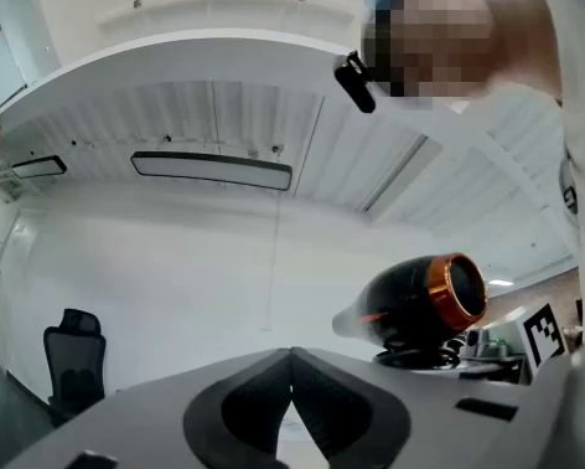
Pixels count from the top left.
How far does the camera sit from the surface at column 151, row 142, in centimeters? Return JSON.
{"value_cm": 129.1}

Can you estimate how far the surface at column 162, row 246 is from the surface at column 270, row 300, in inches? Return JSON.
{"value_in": 40.7}

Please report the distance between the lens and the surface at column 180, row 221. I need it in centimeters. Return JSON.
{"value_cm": 155.2}

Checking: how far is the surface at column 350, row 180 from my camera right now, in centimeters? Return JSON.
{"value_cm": 164.6}

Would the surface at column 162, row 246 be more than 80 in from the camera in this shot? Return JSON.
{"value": false}

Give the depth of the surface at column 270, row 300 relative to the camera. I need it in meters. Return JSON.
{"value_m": 1.379}

